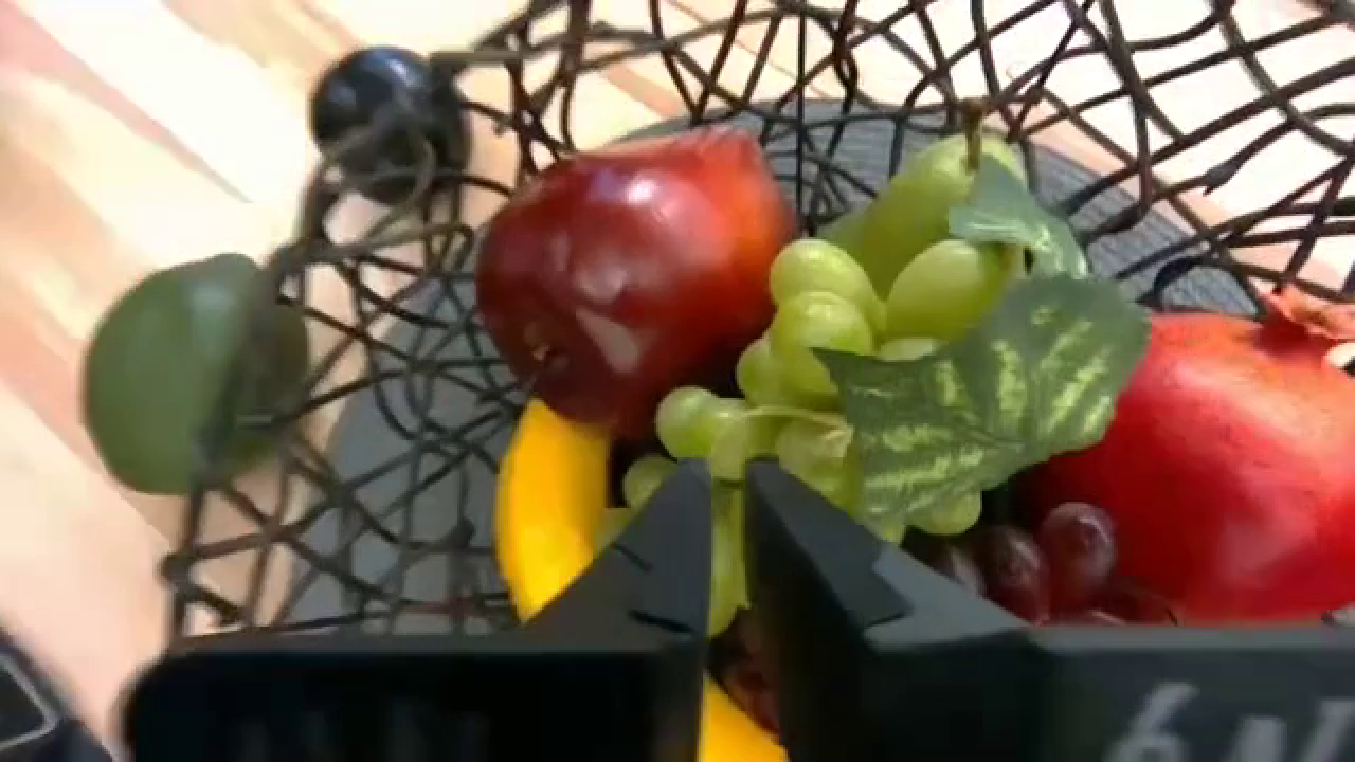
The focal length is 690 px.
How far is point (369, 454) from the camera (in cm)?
25.8
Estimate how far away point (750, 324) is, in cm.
15.2
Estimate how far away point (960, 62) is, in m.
0.270
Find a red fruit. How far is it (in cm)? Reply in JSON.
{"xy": [631, 244], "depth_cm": 14.3}
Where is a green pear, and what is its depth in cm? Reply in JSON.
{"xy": [172, 329], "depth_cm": 22.7}
